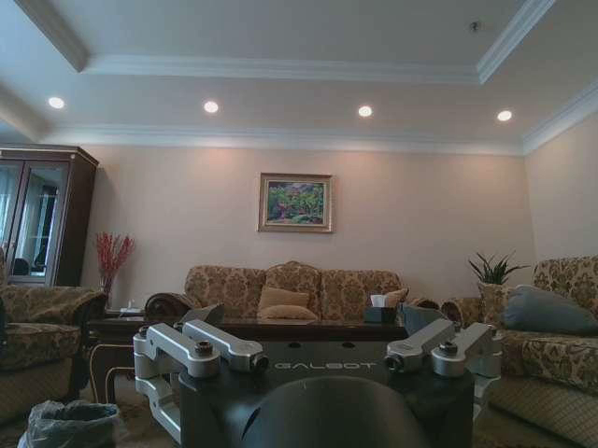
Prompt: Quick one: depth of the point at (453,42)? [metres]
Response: 2.88

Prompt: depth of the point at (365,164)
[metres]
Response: 4.10

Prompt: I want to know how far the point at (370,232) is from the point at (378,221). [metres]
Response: 0.16

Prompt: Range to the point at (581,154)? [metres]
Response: 3.36

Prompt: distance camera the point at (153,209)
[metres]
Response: 3.93

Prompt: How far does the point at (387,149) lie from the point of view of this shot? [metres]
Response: 4.14

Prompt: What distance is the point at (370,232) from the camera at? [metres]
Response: 3.92

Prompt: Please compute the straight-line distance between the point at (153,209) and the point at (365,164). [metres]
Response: 2.37

